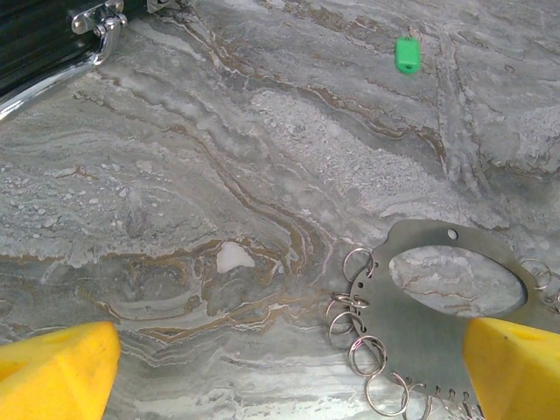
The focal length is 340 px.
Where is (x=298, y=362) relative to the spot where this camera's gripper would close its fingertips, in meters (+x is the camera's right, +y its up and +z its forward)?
(0.007, -0.048, 0.093)

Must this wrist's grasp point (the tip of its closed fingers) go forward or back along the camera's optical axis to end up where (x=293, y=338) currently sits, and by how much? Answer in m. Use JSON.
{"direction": "forward", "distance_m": 0.097}

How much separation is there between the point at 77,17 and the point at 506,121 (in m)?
0.362

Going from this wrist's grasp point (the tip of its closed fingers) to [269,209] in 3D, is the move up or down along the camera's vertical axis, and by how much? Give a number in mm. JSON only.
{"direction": "up", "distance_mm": 36}

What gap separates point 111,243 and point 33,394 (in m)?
0.125

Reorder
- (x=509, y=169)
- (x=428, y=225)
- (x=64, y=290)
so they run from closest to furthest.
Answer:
(x=64, y=290), (x=428, y=225), (x=509, y=169)

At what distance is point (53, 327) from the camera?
159mm

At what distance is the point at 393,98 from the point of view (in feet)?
0.968

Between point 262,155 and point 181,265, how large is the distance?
9.1cm

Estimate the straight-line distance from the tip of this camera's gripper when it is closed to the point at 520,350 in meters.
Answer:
0.053

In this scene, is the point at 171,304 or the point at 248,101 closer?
the point at 171,304

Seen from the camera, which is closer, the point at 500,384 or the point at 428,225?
the point at 500,384

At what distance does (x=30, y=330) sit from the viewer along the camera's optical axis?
15.6 cm

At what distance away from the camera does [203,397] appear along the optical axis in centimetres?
16.6

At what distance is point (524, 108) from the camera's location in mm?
351

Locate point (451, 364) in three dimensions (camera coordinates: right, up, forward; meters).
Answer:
(0.104, -0.096, 0.212)

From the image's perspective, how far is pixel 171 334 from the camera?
0.173 metres

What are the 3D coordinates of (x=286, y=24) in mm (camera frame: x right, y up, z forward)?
(2, 159, 292)

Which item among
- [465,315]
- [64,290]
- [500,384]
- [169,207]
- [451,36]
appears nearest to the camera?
[500,384]

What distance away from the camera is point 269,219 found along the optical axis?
0.704ft

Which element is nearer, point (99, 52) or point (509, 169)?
point (99, 52)

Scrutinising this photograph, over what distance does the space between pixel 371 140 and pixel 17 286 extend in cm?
23.9

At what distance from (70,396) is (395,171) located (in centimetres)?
23.9

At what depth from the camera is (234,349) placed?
0.179 metres

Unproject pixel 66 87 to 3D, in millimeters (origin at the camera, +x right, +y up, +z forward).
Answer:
(-134, 76, 208)

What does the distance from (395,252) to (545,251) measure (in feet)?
0.476

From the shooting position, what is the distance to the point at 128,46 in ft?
0.769
